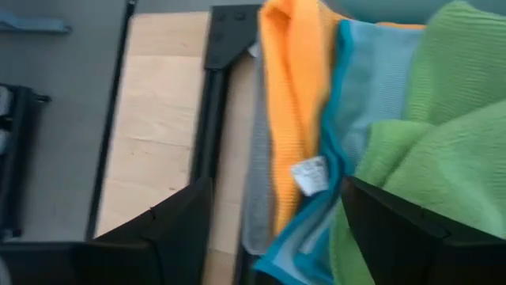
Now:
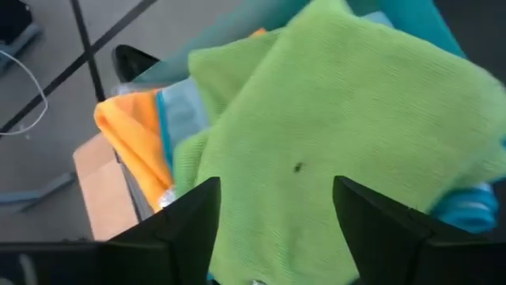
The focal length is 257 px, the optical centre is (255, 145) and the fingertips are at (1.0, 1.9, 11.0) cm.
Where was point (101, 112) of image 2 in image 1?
[288, 5]
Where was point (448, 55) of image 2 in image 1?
out of view
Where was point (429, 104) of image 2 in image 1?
out of view
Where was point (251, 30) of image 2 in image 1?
out of view
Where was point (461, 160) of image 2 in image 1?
out of view
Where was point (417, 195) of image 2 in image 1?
out of view
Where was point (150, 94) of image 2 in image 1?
[332, 16]
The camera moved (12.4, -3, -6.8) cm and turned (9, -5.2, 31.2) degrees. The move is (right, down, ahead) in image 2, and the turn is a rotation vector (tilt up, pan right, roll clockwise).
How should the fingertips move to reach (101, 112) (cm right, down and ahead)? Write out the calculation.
Same point in image 1: (288, 5)
Lens distortion: small
Corrected for the turn = (288, 5) rotated by (-9, 5.2, -31.2) degrees = (245, 49)
Parallax in x = 245 - 101 = 144 px
Pixels from centre = 245 - 255 = -10 px
Depth = (focal length * move right - pixels from centre * move ahead) / parallax = (257 * 12.4 - (-10) * (-6.8)) / 144 = (3186.8 - 68) / 144 = 3118.8 / 144 = 21.7 cm
Right of the camera = (x - centre x) * depth / focal length = (101 - 255) * 21.7 / 257 = -13.0 cm
Down from the camera = (y - centre y) * depth / focal length = (112 - 145) * 21.7 / 257 = -2.8 cm
Offset = (right, down, depth) - fingertips = (-13.0, -2.8, 21.7) - (1.0, 1.9, 11.0) = (-14.0, -4.7, 10.7) cm
Between the fingers? no
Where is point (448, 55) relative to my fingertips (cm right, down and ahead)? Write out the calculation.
Same point in image 1: out of view, so can't triangulate
Depth by eye ~ 13.1 cm
Right of the camera ~ 10.0 cm
Down from the camera ~ -4.6 cm
Offset = (right, down, depth) - fingertips = (10.0, -4.6, 13.1) - (1.0, 1.9, 11.0) = (9.0, -6.5, 2.1) cm
Between the fingers? no
